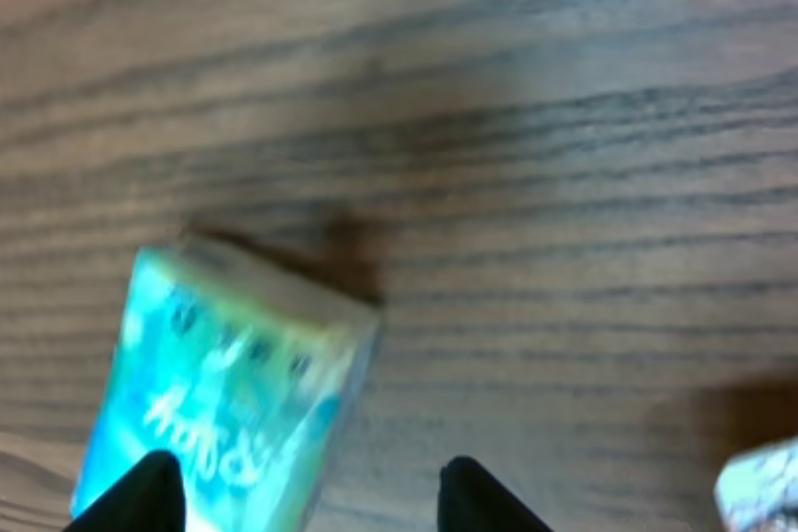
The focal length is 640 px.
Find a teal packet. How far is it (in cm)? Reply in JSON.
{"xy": [245, 351], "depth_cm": 12.6}
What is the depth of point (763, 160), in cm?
12.9
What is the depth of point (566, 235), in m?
0.140
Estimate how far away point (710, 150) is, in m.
0.131
